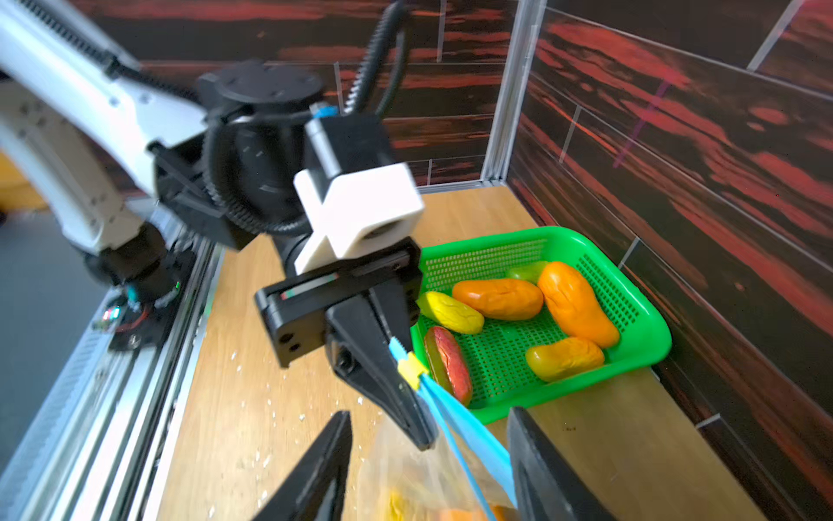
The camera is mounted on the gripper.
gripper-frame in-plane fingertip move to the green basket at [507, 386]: right by 12.8 cm, then down by 27.2 cm
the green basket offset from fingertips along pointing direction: 25.5 cm
